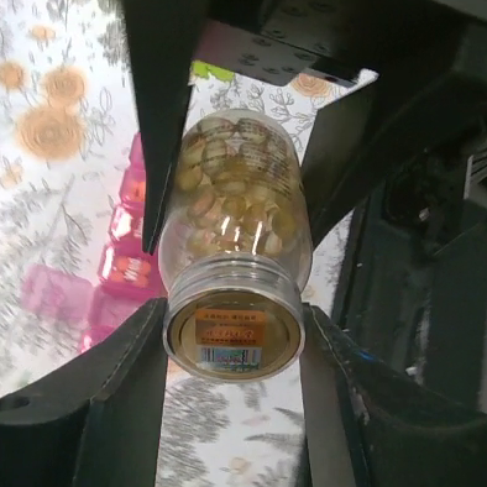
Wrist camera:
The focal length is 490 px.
the bottle, width
In centimetres, please. Format: JSON
Answer: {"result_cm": 5.0}
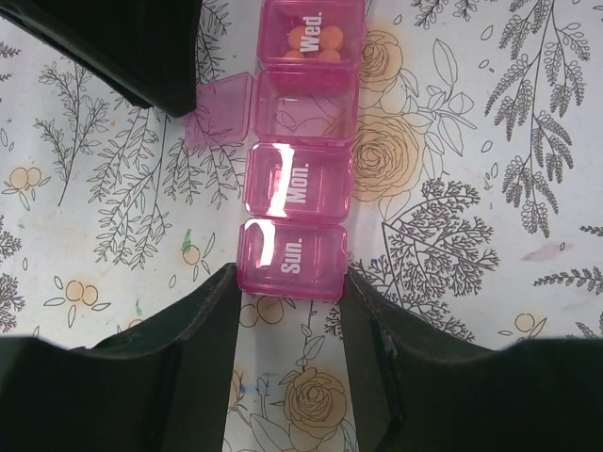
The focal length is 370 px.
the pink pill box located at (287, 258), width
In centimetres, please. Format: JSON
Answer: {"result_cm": 2.6}
